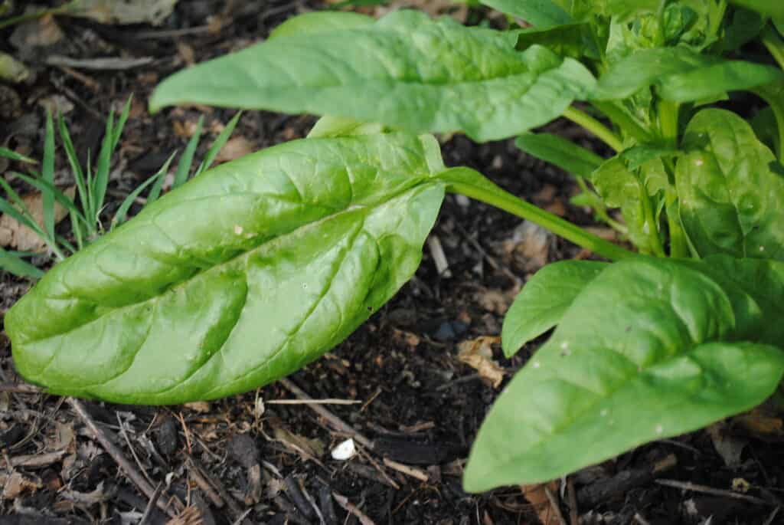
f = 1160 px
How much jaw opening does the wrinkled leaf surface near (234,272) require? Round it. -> 6cm
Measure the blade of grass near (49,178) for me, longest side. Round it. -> 4cm
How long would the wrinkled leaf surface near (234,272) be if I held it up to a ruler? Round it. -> 13cm
